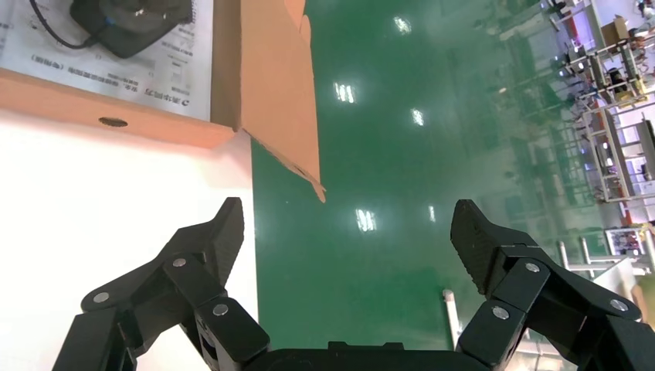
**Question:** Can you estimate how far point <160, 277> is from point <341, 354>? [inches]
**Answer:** Straight line: 2.4 in.

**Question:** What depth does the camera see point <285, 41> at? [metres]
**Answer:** Roughly 0.395 m from the viewpoint.

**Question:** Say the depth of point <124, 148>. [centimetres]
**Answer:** Its depth is about 27.8 cm.

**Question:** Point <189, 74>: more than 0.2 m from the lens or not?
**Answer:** yes

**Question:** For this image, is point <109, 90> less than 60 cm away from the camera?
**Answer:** yes

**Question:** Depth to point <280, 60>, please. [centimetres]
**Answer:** I'd say 37.6 cm.

